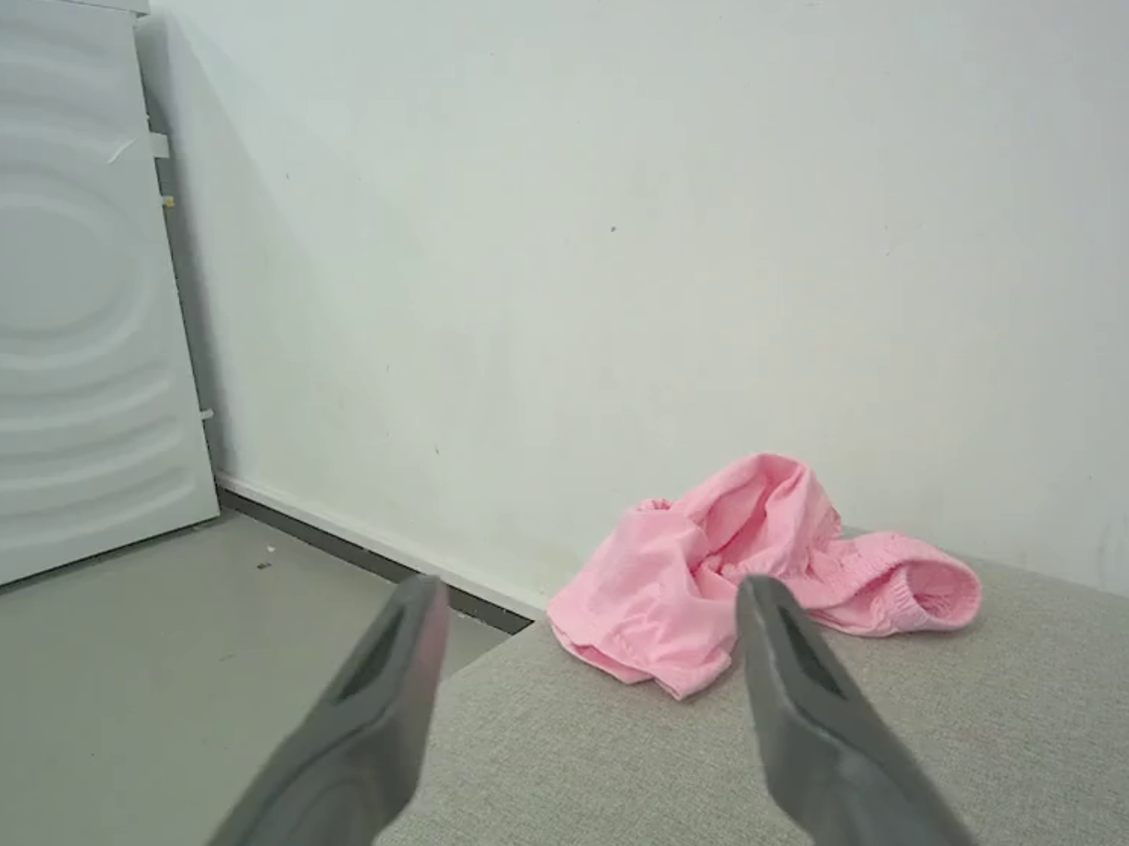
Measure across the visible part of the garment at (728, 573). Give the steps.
Physical size ≈ 20.5 cm
Edges: (549, 619), (889, 533)
Size in pixels = √((889 - 549)² + (619 - 533)²) = 351 px
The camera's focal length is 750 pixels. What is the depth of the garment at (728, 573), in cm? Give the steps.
Depth = focal length × physical size / size in pixels = 750 × 20.5 / 351 = 43.8 cm
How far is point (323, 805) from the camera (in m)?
0.07
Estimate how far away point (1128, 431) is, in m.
0.59
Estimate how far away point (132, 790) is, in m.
0.82
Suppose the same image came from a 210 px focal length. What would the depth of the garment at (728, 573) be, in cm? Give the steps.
Depth = focal length × physical size / size in pixels = 210 × 20.5 / 351 = 12.3 cm
